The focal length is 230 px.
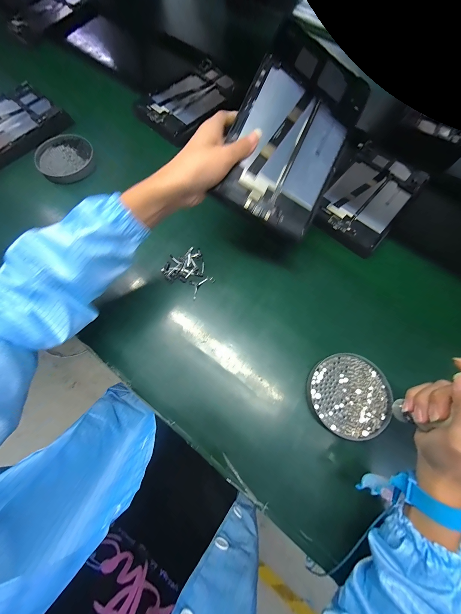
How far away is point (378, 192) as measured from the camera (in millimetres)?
460

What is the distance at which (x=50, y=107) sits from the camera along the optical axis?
0.524 m

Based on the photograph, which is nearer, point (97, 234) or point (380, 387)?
point (97, 234)

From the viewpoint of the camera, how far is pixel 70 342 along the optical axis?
1.096m

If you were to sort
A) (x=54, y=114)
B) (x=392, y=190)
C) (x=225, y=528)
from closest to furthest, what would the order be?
(x=225, y=528), (x=392, y=190), (x=54, y=114)

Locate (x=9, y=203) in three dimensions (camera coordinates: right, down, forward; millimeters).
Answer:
(-487, -229, 508)

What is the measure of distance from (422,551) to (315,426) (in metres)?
0.137

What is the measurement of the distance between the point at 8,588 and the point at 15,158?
707mm

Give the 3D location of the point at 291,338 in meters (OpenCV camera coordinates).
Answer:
(0.098, 0.051, 0.370)

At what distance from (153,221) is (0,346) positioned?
0.667 ft

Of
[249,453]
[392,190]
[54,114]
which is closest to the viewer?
[249,453]

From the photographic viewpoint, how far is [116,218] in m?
0.261

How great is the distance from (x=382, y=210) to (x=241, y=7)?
3.123ft

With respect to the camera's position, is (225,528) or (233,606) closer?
(233,606)

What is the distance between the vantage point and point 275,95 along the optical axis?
0.302m

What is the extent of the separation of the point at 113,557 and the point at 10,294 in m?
0.284

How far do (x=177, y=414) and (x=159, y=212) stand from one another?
0.918 ft

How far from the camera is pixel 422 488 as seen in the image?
0.223m

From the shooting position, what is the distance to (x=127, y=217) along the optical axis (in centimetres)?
26.9

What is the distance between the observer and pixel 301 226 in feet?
1.061

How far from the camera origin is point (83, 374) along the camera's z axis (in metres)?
1.088

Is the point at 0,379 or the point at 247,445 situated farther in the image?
the point at 247,445

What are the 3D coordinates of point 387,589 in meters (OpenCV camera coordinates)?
(0.150, 0.270, 0.220)
